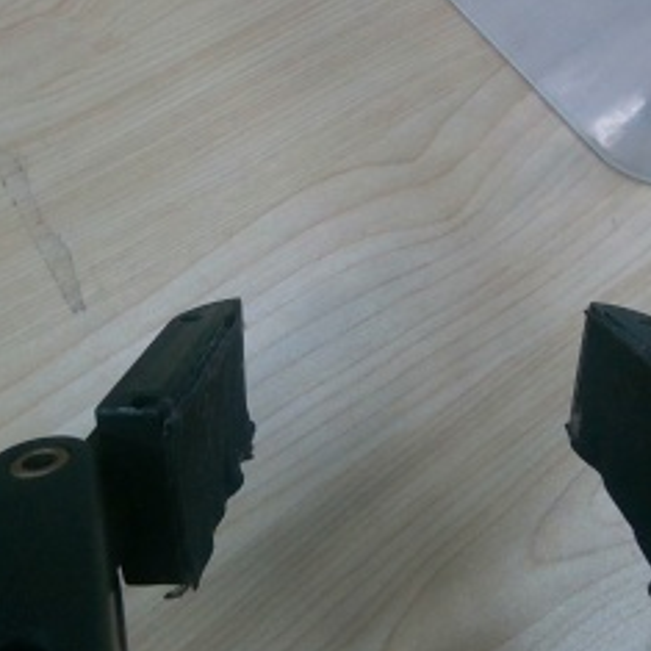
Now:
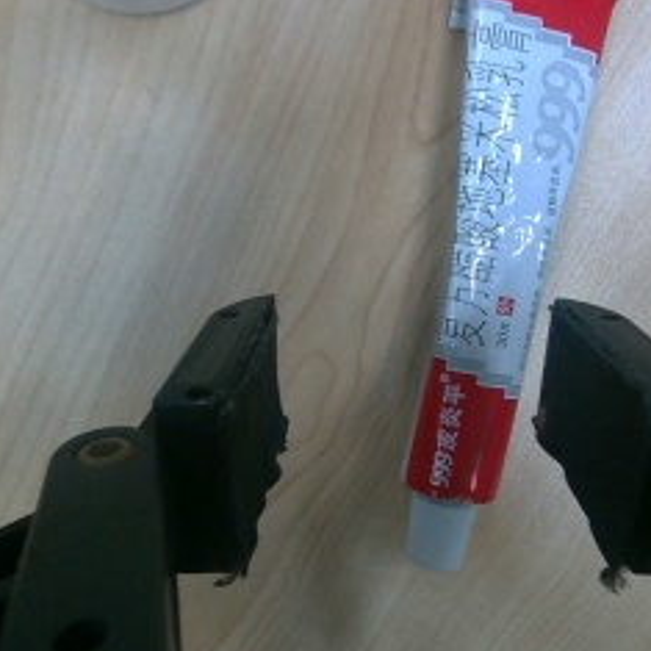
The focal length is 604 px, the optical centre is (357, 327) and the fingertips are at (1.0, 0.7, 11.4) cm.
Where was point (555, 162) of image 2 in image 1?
out of view
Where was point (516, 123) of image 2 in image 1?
out of view
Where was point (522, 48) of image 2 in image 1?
out of view
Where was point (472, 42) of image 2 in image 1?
out of view
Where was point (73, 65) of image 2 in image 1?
[566, 183]
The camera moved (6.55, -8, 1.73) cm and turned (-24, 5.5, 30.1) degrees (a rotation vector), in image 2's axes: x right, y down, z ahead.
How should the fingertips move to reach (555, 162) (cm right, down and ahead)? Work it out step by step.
Same point in image 1: out of view, so can't triangulate
Depth by eye ≈ 12.6 cm
Right of the camera = (x - centre x) × depth / focal length = (555 - 357) × 12.6 / 604 = 4.1 cm
Down from the camera = (y - centre y) × depth / focal length = (162 - 327) × 12.6 / 604 = -3.4 cm
From the fingertips = (right, down, depth) - fingertips = (4.1, -3.4, 12.6) - (1.0, 0.7, 11.4) = (3.1, -4.1, 1.2) cm
If I closed now, would that point be between the fingertips? no
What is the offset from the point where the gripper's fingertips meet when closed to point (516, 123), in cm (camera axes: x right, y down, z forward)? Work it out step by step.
Same point in image 1: out of view, so can't triangulate
Depth by eye ≈ 12.3 cm
Right of the camera = (x - centre x) × depth / focal length = (516 - 357) × 12.3 / 604 = 3.2 cm
Down from the camera = (y - centre y) × depth / focal length = (123 - 327) × 12.3 / 604 = -4.2 cm
From the fingertips = (right, down, depth) - fingertips = (3.2, -4.2, 12.3) - (1.0, 0.7, 11.4) = (2.2, -4.9, 0.9) cm
If I closed now, would that point be between the fingertips? no
